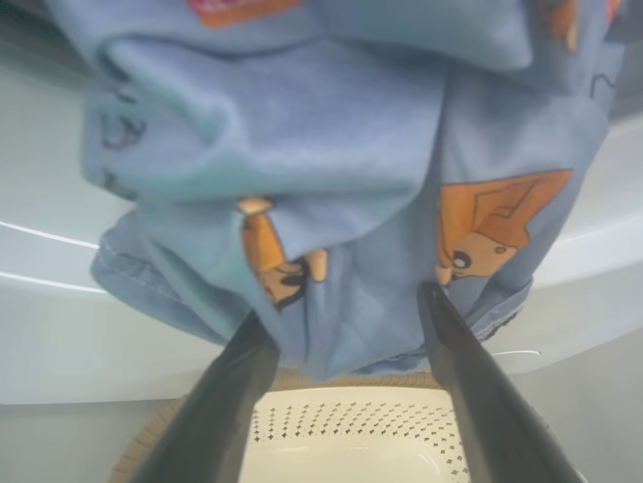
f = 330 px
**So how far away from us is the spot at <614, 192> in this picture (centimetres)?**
About 12.8cm.

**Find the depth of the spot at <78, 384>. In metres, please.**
Its depth is about 0.254m.

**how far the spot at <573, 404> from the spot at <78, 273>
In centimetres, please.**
My estimate is 52.4cm.

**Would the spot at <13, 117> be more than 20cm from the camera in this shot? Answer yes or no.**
no

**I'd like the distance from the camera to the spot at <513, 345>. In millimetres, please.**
261mm, roughly.

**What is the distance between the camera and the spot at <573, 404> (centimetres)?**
It's about 37.0cm away.

